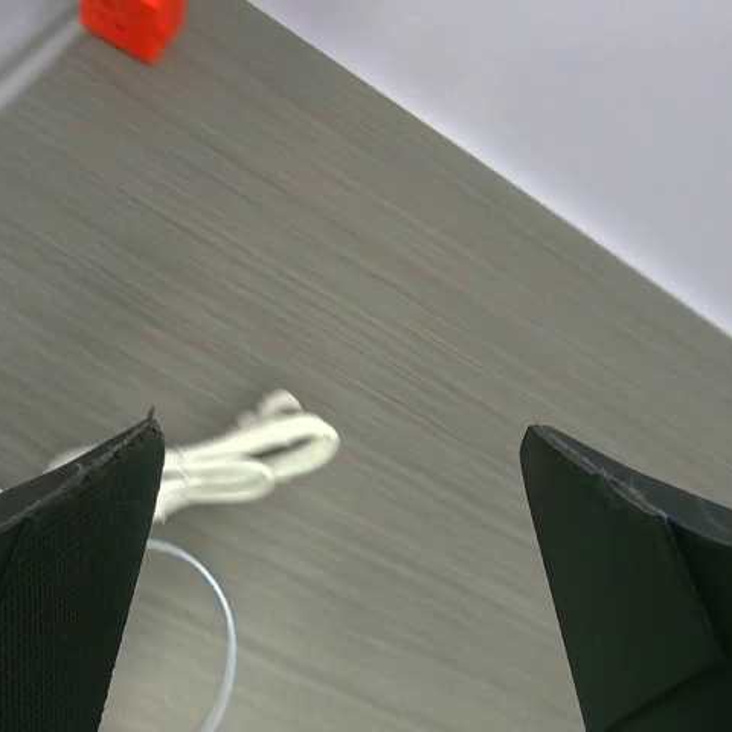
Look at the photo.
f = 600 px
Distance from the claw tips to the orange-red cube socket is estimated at 434 millimeters.
